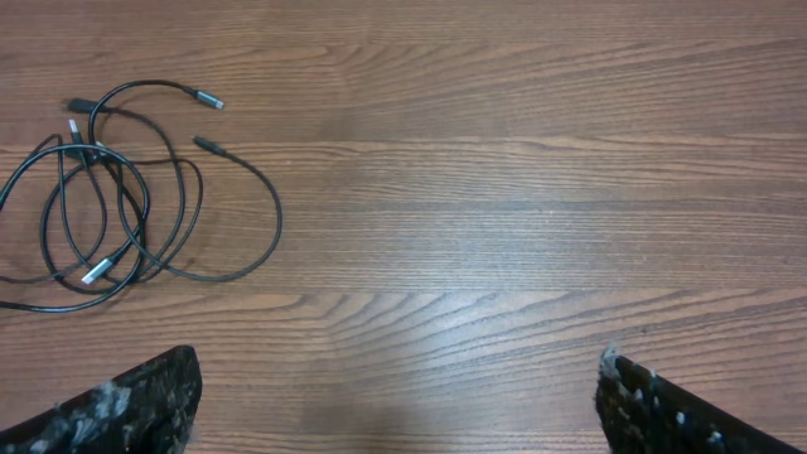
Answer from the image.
<question>In the left-right direction, how far is the silver-tipped plug seen at 206,98 from the fingers?
A: 22 cm to the right
B: 22 cm to the left</question>
<answer>B</answer>
<question>How much more must the gripper move forward for its fingers to be level with the silver-tipped plug seen at 206,98?
A: 71 cm
B: 39 cm</question>
<answer>B</answer>
